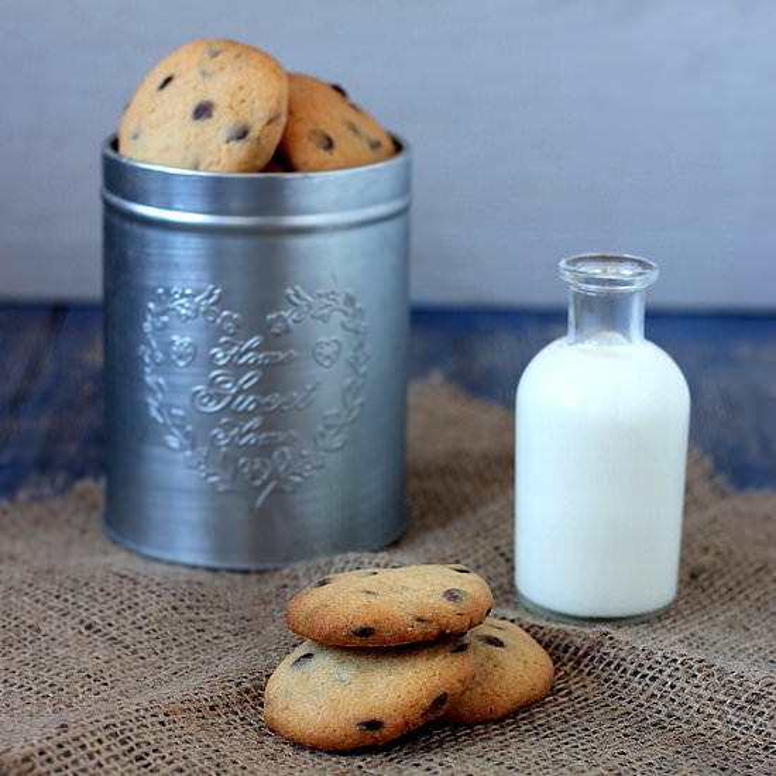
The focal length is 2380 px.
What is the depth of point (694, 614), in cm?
79.9
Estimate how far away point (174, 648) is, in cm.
76.9
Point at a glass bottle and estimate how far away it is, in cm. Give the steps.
Location: (600, 455)
Edges: (594, 618), (608, 257)
Size in the image = sqrt((608 - 594)**2 + (618 - 257)**2) = 361 px
Real size ~ 11.8 cm
Depth = focal length * real size / size in the image = 2380 * 11.8 / 361 = 77.8 cm
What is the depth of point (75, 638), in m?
0.771
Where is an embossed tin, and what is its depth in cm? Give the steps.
Location: (256, 360)
Edges: (251, 567), (260, 174)
Size in the image = sqrt((260 - 251)**2 + (567 - 174)**2) = 393 px
Real size ~ 13.6 cm
Depth = focal length * real size / size in the image = 2380 * 13.6 / 393 = 82.4 cm
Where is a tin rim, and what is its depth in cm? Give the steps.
Location: (254, 175)
Edges: (105, 155), (404, 161)
Size in the image = sqrt((404 - 105)**2 + (161 - 155)**2) = 299 px
Real size ~ 10.4 cm
Depth = focal length * real size / size in the image = 2380 * 10.4 / 299 = 82.8 cm
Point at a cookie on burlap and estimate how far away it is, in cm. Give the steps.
Location: (390, 605)
Edges: (287, 615), (491, 596)
Size in the image = sqrt((491 - 287)**2 + (615 - 596)**2) = 205 px
Real size ~ 6.0 cm
Depth = focal length * real size / size in the image = 2380 * 6.0 / 205 = 69.7 cm
